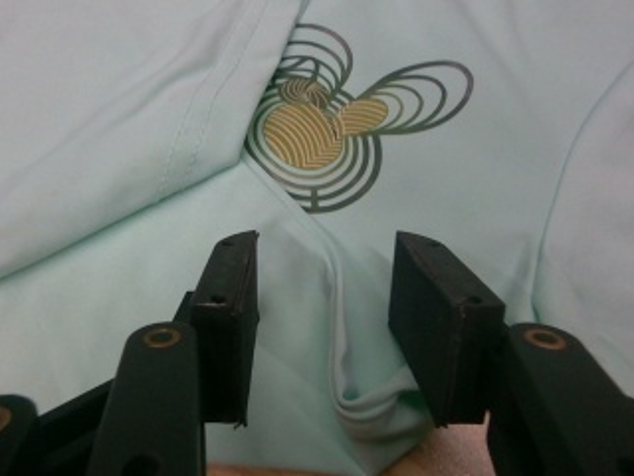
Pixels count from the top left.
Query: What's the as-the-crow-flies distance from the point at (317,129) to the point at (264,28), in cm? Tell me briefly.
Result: 4.4 cm or so.
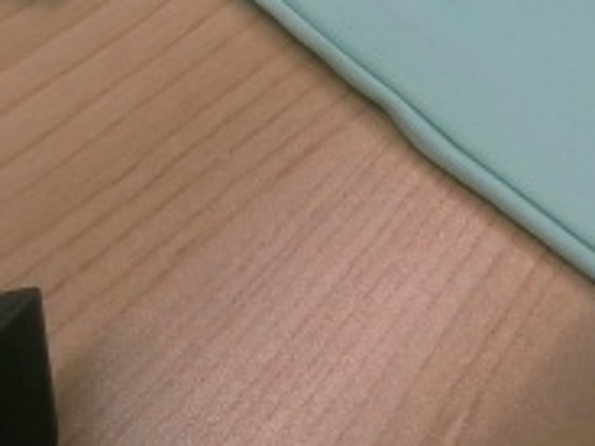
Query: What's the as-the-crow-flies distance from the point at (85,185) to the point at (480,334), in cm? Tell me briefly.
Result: 7.0 cm or so.
